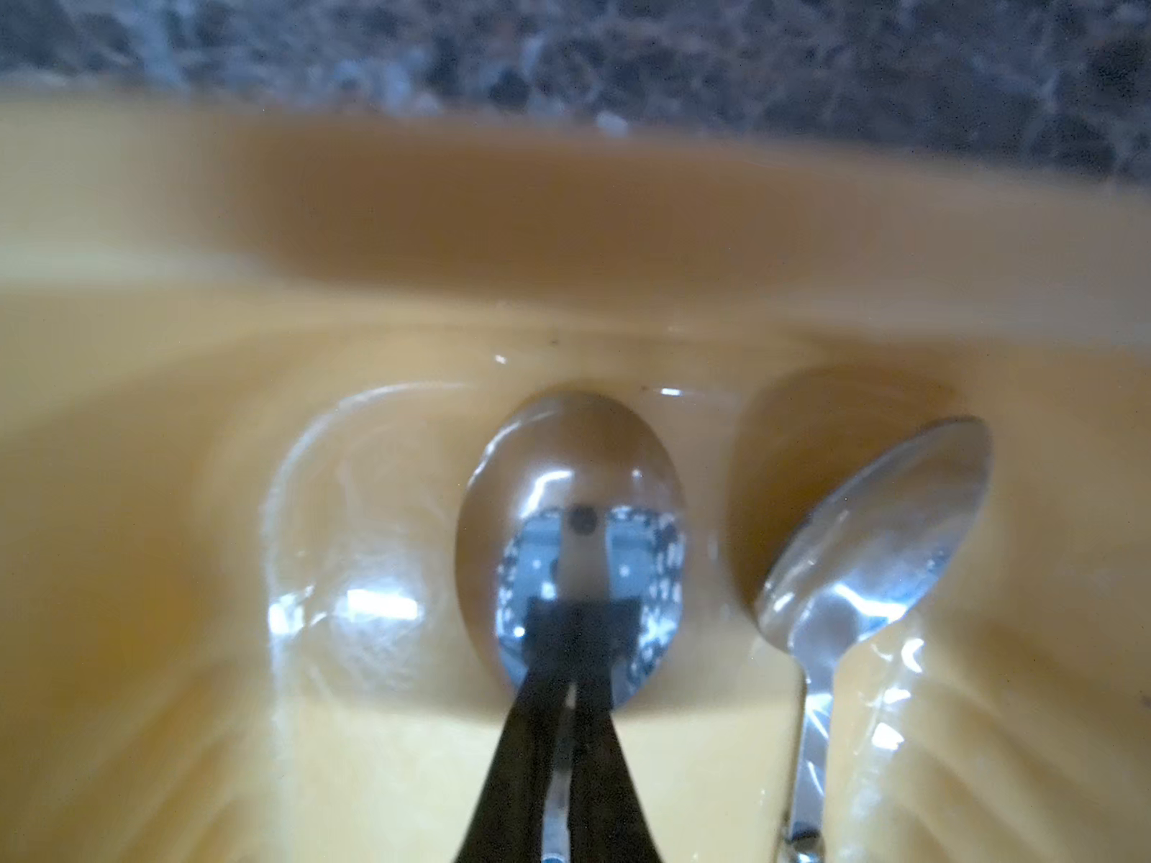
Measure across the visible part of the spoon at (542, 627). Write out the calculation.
True size ≈ 3.9 cm
Edges: (467, 627), (677, 627)
Apparent size = 677 - 467 = 210 px
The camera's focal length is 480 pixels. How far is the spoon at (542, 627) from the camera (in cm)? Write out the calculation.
Depth = focal length × true size / apparent size = 480 × 3.9 / 210 = 8.9 cm
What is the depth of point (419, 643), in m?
0.10
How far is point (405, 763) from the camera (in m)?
0.10
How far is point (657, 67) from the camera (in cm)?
7.4
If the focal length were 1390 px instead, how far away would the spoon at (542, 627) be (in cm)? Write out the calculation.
Depth = focal length × true size / apparent size = 1390 × 3.9 / 210 = 25.8 cm
